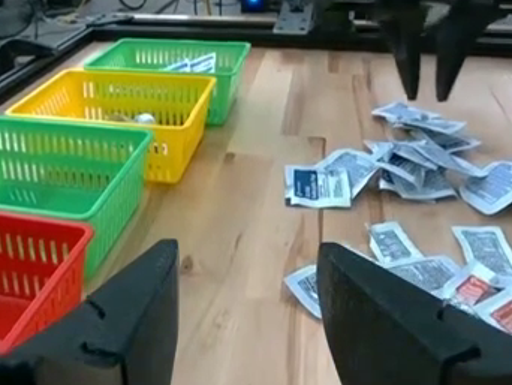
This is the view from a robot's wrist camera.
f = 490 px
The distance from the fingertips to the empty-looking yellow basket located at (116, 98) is 39.7 centimetres.
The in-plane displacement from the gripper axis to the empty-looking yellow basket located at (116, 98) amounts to 10.3 centimetres to the left and 3.6 centimetres down.
